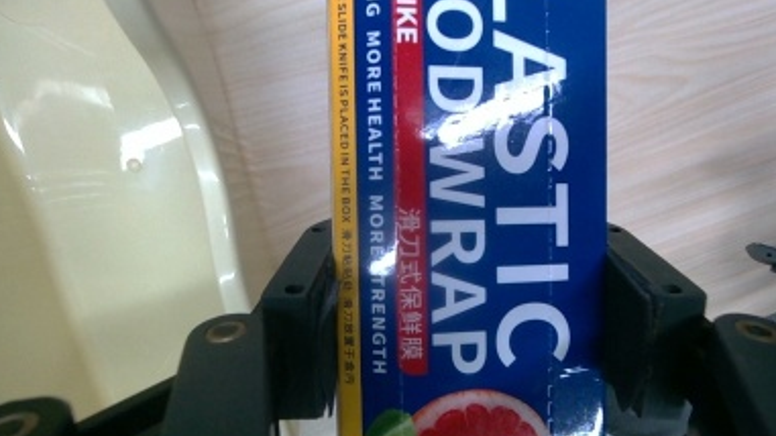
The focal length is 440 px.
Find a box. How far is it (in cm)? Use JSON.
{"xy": [469, 56], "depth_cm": 8.4}
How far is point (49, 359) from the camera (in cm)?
27.2
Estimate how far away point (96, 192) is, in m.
0.298
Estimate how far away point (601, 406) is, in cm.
8.6
